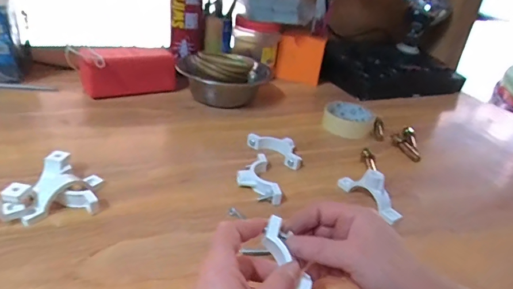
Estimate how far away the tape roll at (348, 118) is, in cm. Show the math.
Edges: (322, 119), (375, 119)
True size ≈ 9.3 cm
Size in the image = 375 - 322 = 53 px
Focal length ≈ 380 px
Depth = focal length × true size / size in the image = 380 × 9.3 / 53 = 66.7 cm
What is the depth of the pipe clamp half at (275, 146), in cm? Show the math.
Edges: (247, 135), (301, 164)
True size ≈ 8.8 cm
Size in the image = √((301 - 247)² + (164 - 135)²) = 61 px
Depth = focal length × true size / size in the image = 380 × 8.8 / 61 = 54.8 cm
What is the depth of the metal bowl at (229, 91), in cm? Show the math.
Edges: (176, 70), (271, 70)
True size ≈ 17.7 cm
Size in the image = 271 - 176 = 95 px
Depth = focal length × true size / size in the image = 380 × 17.7 / 95 = 70.8 cm
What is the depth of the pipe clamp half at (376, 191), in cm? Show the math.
Edges: (344, 177), (401, 218)
True size ≈ 8.4 cm
Size in the image = √((401 - 344)² + (218 - 177)²) = 70 px
Depth = focal length × true size / size in the image = 380 × 8.4 / 70 = 45.6 cm
